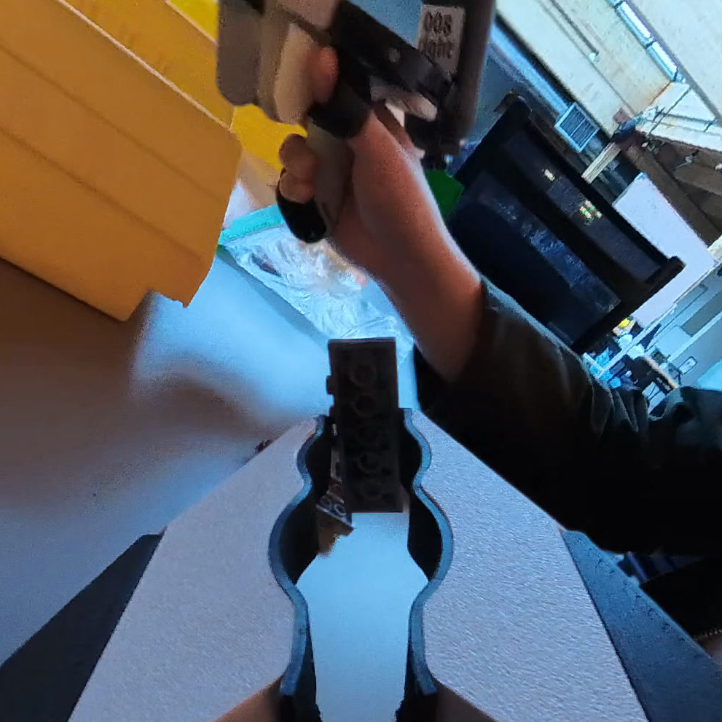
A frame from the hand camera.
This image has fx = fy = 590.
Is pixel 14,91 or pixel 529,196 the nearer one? Pixel 14,91.
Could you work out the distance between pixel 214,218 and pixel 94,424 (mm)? 98 millimeters.
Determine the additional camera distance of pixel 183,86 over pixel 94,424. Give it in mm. 201 millimeters.
